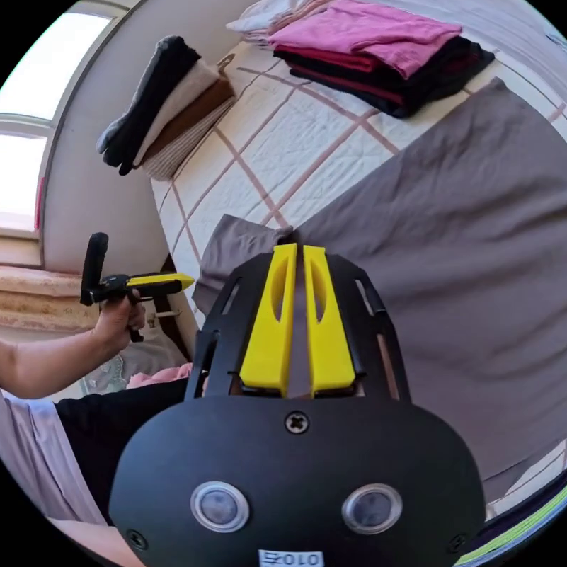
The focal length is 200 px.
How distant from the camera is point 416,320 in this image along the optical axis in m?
0.193

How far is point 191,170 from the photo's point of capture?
1.475 ft

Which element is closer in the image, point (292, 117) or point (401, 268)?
point (401, 268)

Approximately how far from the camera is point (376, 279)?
0.215m

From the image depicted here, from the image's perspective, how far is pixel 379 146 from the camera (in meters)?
0.210

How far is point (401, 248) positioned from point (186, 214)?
46.3 cm

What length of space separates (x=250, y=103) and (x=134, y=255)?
141.6 cm

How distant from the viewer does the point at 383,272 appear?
0.211 metres

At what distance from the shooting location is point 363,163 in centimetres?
22.4

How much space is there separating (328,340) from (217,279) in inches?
12.12

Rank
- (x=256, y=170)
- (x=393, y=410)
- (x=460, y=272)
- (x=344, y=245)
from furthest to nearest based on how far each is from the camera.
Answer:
1. (x=256, y=170)
2. (x=344, y=245)
3. (x=460, y=272)
4. (x=393, y=410)

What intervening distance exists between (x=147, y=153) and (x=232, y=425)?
0.660 meters

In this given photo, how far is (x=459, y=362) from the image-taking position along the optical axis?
16.1 centimetres

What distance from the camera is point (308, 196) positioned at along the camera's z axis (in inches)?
10.66

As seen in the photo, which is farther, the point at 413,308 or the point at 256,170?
the point at 256,170

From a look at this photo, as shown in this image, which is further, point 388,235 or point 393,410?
point 388,235

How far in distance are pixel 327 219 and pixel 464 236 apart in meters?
0.174

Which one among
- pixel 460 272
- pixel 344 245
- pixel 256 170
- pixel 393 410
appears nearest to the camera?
pixel 393 410

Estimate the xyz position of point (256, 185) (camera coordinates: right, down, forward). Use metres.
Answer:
(-0.051, -0.174, 0.327)

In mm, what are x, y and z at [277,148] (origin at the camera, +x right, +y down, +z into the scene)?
(-16, -240, 305)

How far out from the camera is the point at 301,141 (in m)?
0.277

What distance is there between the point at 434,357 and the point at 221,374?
23.3cm

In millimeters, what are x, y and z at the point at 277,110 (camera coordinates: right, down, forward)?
(-20, -346, 306)
